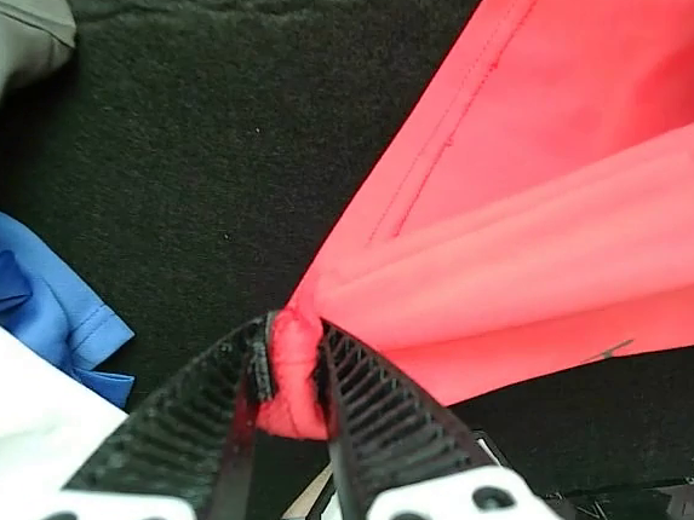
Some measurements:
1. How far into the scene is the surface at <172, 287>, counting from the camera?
around 22.9 centimetres
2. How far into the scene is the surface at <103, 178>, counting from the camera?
around 20.9 centimetres
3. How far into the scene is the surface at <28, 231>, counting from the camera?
around 21.0 centimetres
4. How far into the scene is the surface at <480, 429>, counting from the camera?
around 27.2 centimetres
